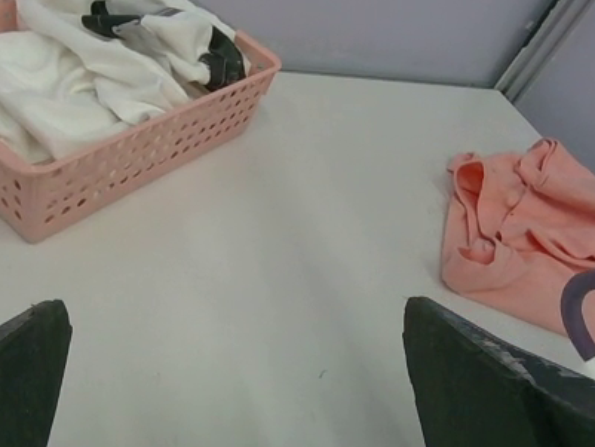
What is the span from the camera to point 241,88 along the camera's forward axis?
52.0cm

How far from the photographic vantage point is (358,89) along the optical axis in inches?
29.40

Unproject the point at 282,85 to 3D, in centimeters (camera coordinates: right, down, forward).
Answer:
(-1.9, -16.3, 69.1)

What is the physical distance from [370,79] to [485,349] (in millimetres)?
764

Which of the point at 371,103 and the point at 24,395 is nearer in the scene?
the point at 24,395

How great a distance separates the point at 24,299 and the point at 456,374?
34.1 centimetres

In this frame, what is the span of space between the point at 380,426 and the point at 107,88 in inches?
13.12

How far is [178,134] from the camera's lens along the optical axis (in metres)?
0.480

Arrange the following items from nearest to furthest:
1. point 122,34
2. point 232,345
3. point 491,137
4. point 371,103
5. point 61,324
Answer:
point 61,324
point 232,345
point 122,34
point 371,103
point 491,137

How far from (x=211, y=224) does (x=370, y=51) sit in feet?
1.397

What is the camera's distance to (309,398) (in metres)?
0.409

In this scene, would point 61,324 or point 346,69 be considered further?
point 346,69

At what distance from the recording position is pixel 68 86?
17.88 inches

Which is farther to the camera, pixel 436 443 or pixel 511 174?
pixel 511 174

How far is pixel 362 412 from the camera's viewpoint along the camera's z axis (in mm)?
418

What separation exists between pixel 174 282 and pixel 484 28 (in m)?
0.640

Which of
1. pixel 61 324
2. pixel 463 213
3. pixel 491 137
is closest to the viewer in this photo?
pixel 61 324

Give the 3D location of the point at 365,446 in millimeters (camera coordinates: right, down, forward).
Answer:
(46, 153, 400)

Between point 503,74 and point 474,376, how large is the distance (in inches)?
36.12

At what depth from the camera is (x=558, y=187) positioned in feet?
2.133

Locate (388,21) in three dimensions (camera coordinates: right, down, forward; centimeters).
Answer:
(11.7, -26.4, 77.6)

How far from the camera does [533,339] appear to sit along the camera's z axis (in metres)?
0.541

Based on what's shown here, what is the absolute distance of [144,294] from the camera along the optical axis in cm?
41.6
